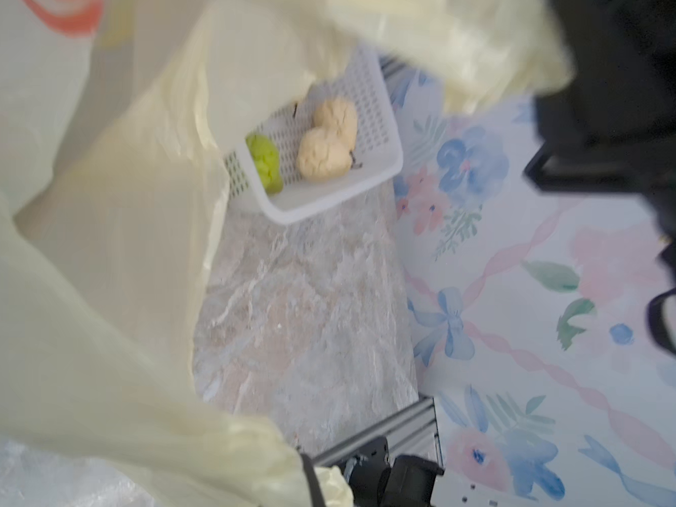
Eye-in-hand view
Input: Checking: how far is the green pear near (x=265, y=162) from my camera right now? No need to be exact. Tell me briefly.
Output: Depth: 427 millimetres.
Input: Tell me the distance from the viewpoint to the spot at (x=642, y=293). No need to be exact. Tell me briefly.
Output: I'd estimate 586 millimetres.
Input: Please determine how far apart the green pear near (x=265, y=162) and the spot at (x=638, y=340) are. No need to be exact. Tell me briefly.
Output: They're about 621 millimetres apart.
Input: The spot at (x=298, y=326) nearer to the lens than the spot at (x=338, y=231)?
Output: yes
Input: Depth-wise, which is further back, the spot at (x=424, y=396) or the spot at (x=662, y=108)? Tell me briefly.
Output: The spot at (x=424, y=396), by depth.
Input: Tell me the distance between the camera and the spot at (x=638, y=340). No need to be exact. Tell me briefly.
Output: The depth is 587 millimetres.
